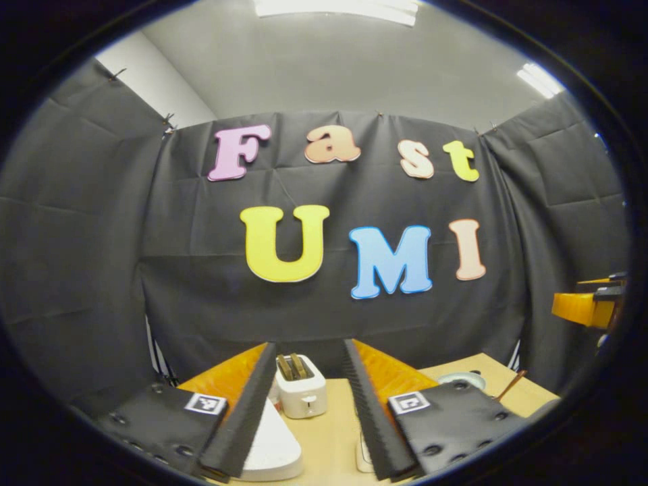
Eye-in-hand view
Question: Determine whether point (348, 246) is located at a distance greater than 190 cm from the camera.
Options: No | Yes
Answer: No

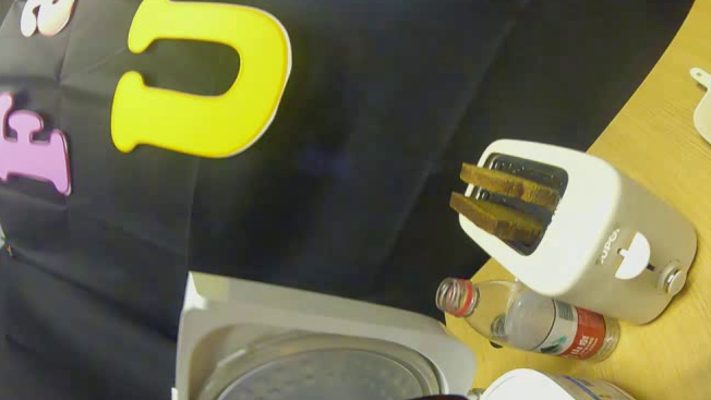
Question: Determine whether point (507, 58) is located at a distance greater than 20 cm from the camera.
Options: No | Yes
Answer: Yes

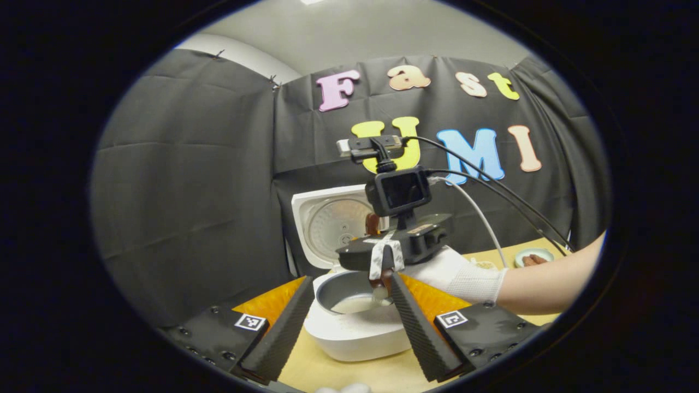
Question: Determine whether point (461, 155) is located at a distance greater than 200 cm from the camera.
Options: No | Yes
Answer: No

